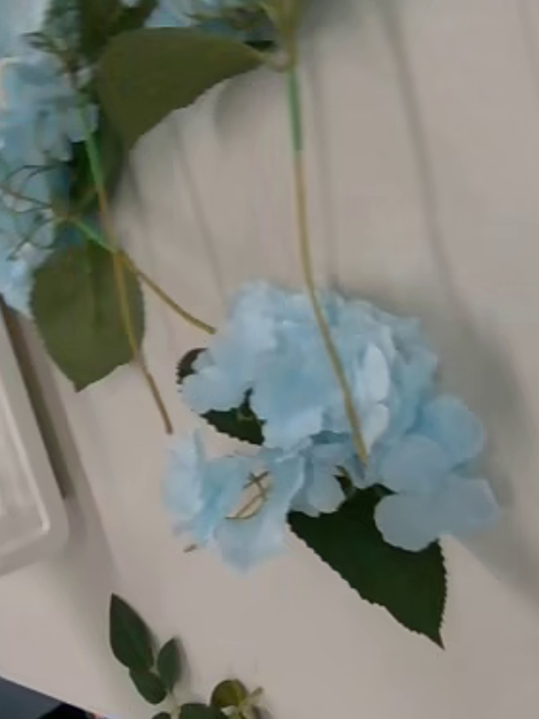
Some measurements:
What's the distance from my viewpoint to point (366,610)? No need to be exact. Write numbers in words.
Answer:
forty-six centimetres
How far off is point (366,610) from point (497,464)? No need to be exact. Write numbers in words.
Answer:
fourteen centimetres
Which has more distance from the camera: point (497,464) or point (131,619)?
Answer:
point (131,619)
